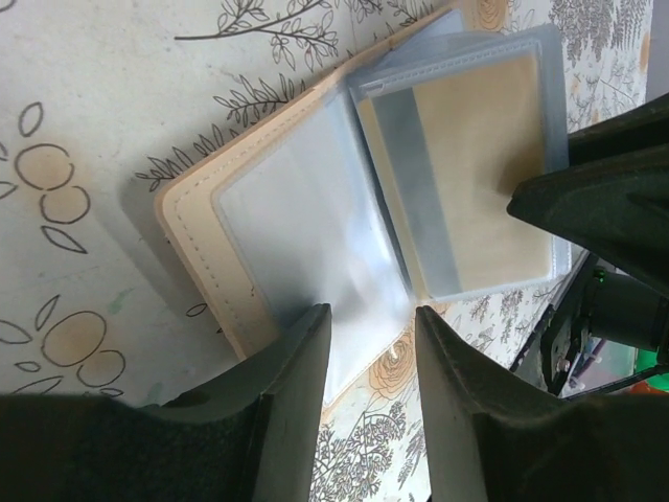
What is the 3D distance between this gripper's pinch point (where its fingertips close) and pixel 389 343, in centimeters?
4.0

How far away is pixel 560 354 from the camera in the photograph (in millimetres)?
358

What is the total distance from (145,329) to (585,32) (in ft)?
1.123

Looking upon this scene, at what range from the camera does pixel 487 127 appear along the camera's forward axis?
0.137 m

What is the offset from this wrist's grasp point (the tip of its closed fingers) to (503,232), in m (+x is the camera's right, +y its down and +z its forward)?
(0.048, -0.027, 0.009)

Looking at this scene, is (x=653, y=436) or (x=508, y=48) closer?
(x=653, y=436)

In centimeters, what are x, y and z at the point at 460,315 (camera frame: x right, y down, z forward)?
(6.8, 3.4, 23.5)

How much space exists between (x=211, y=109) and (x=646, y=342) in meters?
0.391

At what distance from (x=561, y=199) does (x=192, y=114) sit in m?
0.107

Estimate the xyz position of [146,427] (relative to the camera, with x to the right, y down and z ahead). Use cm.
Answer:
(-1.6, 1.5, 4.0)

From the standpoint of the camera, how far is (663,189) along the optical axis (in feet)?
0.394

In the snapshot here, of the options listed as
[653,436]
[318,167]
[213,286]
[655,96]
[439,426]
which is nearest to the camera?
[653,436]

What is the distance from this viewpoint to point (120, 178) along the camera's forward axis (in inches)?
4.08

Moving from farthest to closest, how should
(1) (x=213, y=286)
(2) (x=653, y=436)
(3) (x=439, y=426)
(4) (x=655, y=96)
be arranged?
(4) (x=655, y=96), (1) (x=213, y=286), (3) (x=439, y=426), (2) (x=653, y=436)

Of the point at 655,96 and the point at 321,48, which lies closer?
the point at 321,48

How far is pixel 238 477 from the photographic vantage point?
0.057 meters

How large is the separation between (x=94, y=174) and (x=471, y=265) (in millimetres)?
125

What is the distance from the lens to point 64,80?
9.3 centimetres

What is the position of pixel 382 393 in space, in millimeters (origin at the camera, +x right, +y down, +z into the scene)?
(21, 62, 193)

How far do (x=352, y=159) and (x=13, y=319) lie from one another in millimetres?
98

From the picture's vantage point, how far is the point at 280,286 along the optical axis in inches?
5.31

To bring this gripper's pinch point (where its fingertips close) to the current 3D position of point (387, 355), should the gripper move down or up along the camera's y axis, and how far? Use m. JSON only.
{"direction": "down", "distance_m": 0.024}

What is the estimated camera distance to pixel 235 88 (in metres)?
0.119

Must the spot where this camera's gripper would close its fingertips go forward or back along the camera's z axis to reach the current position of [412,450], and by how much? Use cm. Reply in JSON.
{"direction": "forward", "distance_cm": 7.3}

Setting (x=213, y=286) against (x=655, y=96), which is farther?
(x=655, y=96)

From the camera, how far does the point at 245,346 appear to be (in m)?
0.127

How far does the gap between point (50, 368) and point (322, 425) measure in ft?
0.315
